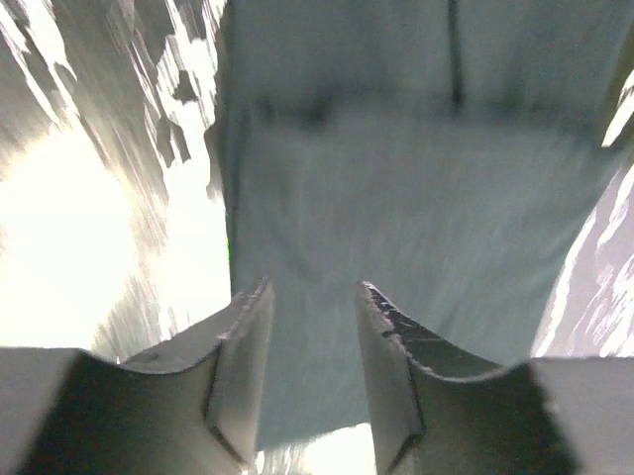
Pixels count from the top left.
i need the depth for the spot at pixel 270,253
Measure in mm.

236 mm

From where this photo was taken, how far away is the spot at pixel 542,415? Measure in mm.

32 mm

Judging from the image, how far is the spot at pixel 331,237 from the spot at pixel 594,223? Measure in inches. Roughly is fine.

10 in

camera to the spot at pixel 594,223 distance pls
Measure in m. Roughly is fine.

0.33 m

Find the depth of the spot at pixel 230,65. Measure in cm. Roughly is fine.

19 cm

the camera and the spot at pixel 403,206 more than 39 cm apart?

no

